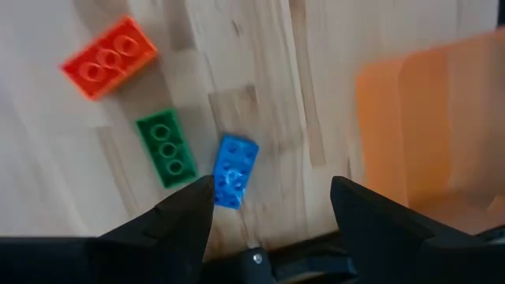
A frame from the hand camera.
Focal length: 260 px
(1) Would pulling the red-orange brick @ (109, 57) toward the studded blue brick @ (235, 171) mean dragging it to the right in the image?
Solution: yes
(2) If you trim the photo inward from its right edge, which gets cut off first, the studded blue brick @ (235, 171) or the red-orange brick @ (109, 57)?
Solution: the studded blue brick
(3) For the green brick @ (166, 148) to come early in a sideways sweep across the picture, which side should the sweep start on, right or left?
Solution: left
